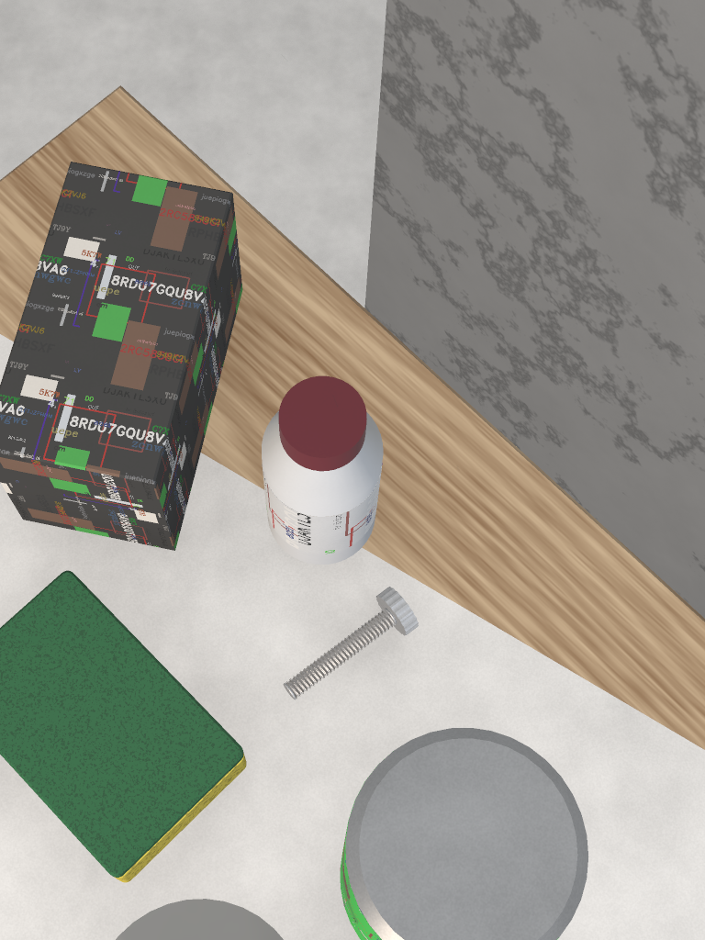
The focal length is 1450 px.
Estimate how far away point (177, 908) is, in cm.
41.9
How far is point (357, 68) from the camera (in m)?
1.70
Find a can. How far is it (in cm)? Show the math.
Location: (464, 844)
Edges: (346, 833), (586, 833)
Size in pixels = 586 - 346 = 240 px
Real size: about 7.3 cm
Distance from the camera = focal length * real size / size in pixels = 1450 * 7.3 / 240 = 44.1 cm
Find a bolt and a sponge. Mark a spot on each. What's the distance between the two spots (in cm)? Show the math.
Bolt: pixel (357, 640), depth: about 55.8 cm
Sponge: pixel (106, 729), depth: about 52.6 cm
Offset across the image: about 9.6 cm
Depth offset = 55.8 - 52.6 = 3.2 cm
Straight-line distance = sqrt(offset across the image^2 + depth offset^2) = sqrt(9.6^2 + 3.2^2) = 10.1 cm
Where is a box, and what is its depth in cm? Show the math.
Location: (119, 355)
Edges: (71, 529), (162, 179)
Size in pixels = sqrt((162 - 71)^2 + (529 - 179)^2) = 362 px
Real size: about 14.2 cm
Distance from the camera = focal length * real size / size in pixels = 1450 * 14.2 / 362 = 56.9 cm
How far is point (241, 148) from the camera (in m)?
1.66
